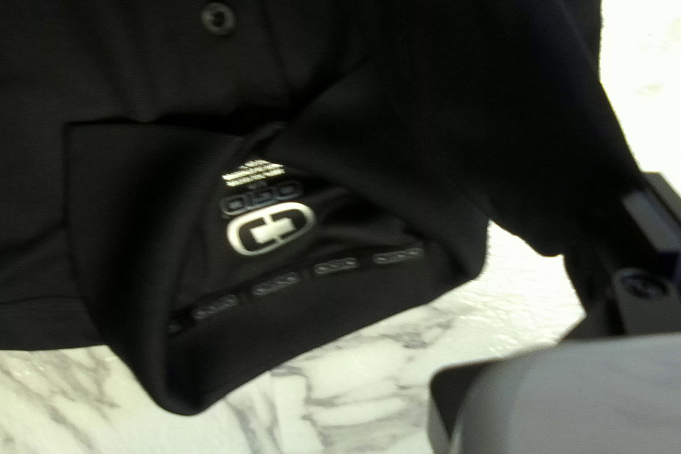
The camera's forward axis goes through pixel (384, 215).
Express the location of the white logo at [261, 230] relative to the camera as a 3D vector in centimeters, with the axes being x right, y down, z forward.
=> (-5.6, 0.7, 26.4)
